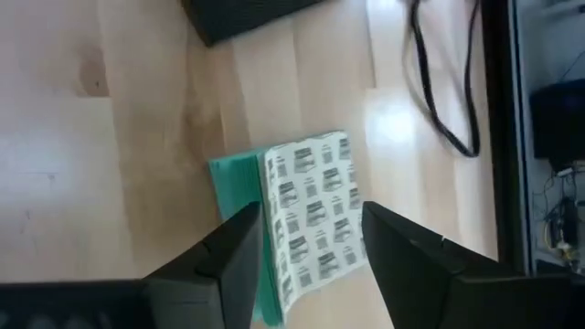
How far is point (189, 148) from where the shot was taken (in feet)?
0.43

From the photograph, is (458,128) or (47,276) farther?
(458,128)

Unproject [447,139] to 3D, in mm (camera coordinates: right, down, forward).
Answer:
(117, -17, 222)

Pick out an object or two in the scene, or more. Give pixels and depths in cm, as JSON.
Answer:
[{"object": "white green-dotted cube", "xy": [311, 215], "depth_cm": 16.0}]

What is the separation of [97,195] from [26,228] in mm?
24

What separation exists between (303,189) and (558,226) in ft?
9.40

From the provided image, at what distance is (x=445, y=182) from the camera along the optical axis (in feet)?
0.72

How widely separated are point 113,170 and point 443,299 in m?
0.12

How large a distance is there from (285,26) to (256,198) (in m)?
0.09

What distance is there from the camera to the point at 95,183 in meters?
0.11

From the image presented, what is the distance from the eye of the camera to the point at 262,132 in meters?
0.15

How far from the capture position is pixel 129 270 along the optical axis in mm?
118

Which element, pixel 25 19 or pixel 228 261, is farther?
pixel 25 19

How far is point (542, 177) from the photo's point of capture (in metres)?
2.07

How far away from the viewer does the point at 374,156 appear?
0.18m

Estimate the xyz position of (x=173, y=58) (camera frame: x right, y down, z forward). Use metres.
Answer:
(-0.051, -0.044, 0.127)

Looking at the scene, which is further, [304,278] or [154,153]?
[304,278]

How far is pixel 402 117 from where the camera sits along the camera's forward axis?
198 mm
